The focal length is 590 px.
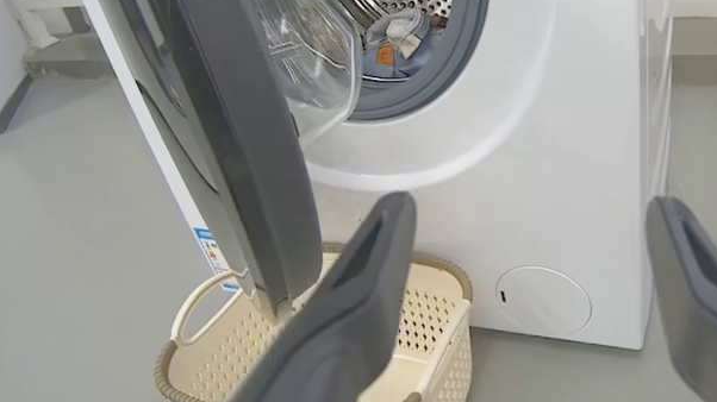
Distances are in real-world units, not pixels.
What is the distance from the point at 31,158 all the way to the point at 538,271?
1319 millimetres

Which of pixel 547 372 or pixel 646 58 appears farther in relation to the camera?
pixel 547 372

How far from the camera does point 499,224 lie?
0.581 meters

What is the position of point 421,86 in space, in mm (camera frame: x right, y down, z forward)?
(57, -108, 556)

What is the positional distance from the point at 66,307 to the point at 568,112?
0.813 metres

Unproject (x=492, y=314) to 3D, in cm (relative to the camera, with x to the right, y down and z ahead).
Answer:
(14.7, 12.6, 66.1)

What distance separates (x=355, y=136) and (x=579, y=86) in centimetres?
25.1

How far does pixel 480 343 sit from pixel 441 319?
7.3 centimetres

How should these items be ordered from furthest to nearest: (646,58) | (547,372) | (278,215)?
(547,372)
(646,58)
(278,215)

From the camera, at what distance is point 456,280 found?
0.607 m

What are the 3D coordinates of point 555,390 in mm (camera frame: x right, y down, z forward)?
(203, 198, 614)

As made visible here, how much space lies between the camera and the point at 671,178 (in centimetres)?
83.8

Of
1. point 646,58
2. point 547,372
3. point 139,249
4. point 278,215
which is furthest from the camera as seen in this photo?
point 139,249

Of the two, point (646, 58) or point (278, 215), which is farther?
point (646, 58)

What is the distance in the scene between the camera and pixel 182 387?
0.642 metres

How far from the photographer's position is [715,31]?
1035 mm

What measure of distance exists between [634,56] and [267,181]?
0.296 metres

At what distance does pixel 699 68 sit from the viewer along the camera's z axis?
1019mm

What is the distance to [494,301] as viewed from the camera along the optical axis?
648 mm

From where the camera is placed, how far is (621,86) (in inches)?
17.07

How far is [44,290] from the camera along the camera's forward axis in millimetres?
1048

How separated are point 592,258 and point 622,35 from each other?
0.763 feet
